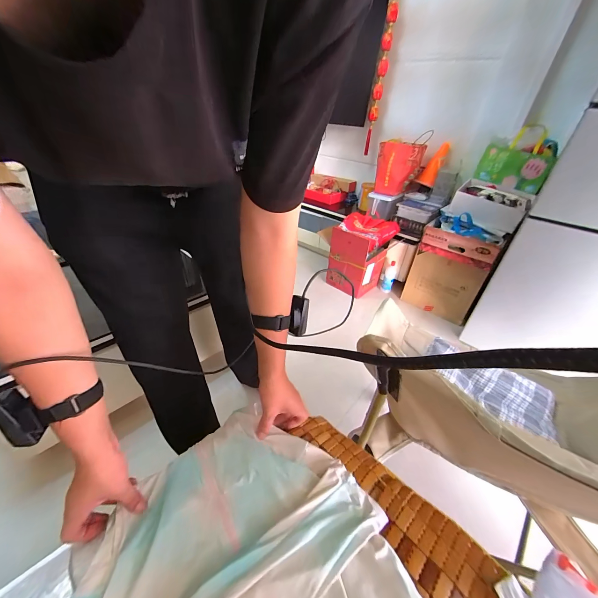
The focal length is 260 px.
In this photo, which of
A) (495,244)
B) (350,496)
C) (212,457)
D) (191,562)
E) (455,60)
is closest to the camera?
(191,562)

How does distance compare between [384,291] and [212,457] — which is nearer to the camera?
[212,457]

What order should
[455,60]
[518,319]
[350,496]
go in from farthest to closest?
1. [455,60]
2. [518,319]
3. [350,496]

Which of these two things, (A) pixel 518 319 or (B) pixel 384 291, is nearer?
(A) pixel 518 319

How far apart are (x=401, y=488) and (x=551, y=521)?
363 millimetres

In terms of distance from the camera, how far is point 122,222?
1.367ft

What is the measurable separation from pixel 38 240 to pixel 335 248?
4.794 feet

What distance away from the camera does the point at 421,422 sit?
17.94 inches

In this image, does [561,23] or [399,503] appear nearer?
[399,503]

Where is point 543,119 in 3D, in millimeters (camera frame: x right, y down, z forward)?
(1185, -870, 1273)

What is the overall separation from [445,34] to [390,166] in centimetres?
66.8

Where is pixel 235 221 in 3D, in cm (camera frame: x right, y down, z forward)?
(-11.1, -13.6, 45.7)

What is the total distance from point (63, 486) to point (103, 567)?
2.408 feet

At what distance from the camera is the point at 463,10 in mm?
1321

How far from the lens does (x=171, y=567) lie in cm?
32.2

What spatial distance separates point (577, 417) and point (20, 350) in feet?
3.62

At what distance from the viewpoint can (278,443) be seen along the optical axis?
459 mm

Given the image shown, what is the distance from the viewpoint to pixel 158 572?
1.044ft

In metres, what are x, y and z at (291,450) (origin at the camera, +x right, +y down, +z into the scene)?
(-0.012, 0.255, 0.443)

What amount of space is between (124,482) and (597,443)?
3.249ft

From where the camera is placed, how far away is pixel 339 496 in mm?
376

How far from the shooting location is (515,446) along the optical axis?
293 mm

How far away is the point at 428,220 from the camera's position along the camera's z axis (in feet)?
5.15
